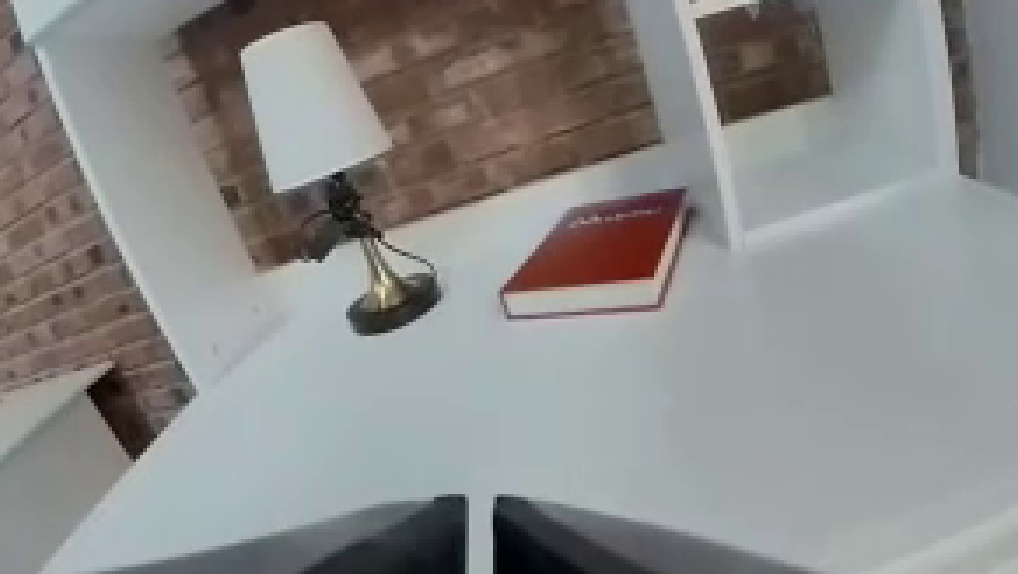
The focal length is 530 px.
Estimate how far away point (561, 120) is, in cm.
80.6
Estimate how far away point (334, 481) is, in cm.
41.5
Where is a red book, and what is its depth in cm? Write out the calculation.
Pixel: (599, 250)
Edges: (522, 263), (675, 248)
Size in the image = √((675 − 522)² + (263 − 248)²) = 154 px
Real size ≈ 17.4 cm
Distance = focal length × real size / size in the image = 530 × 17.4 / 154 = 59.9 cm
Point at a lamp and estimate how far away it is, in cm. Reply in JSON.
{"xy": [316, 138], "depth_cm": 56.8}
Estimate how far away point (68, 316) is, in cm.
101.6
